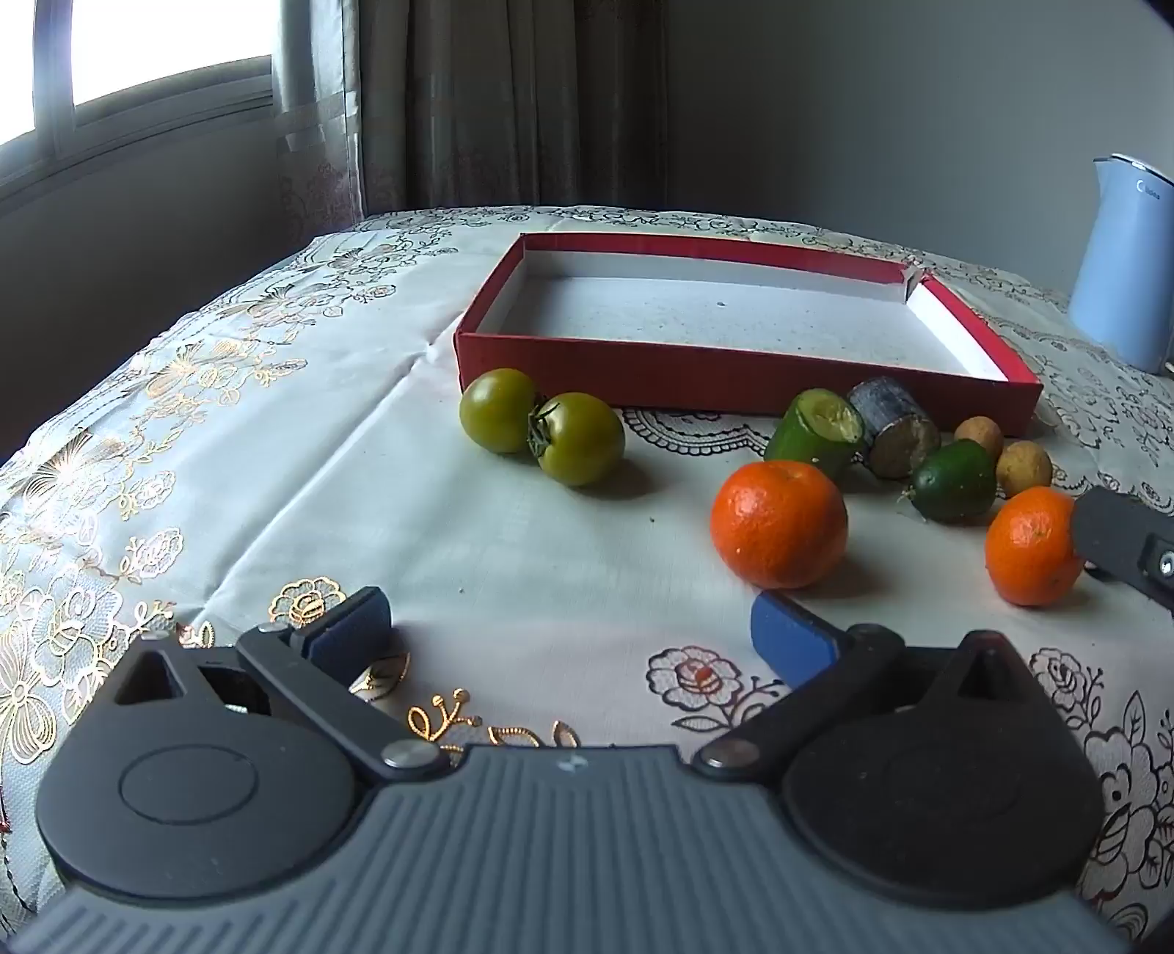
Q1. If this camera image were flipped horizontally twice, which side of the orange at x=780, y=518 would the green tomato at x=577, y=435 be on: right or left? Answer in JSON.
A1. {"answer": "left"}

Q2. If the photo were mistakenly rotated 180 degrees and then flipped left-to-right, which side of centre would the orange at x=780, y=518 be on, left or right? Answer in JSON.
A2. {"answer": "right"}

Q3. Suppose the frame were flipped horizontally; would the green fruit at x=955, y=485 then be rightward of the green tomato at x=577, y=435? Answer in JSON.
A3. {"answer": "no"}

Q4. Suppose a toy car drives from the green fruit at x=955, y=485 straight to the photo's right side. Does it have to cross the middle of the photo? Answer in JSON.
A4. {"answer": "no"}

